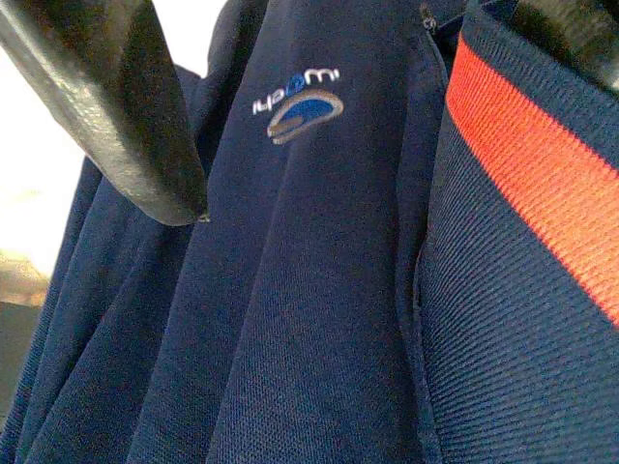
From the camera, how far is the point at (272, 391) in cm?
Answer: 9.3 cm
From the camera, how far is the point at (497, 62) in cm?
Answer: 6.7 cm
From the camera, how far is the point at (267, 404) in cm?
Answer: 9.1 cm
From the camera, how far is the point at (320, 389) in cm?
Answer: 9.1 cm
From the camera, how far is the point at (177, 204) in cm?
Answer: 8.5 cm
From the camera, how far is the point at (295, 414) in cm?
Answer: 8.8 cm
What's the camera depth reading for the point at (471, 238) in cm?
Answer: 8.0 cm
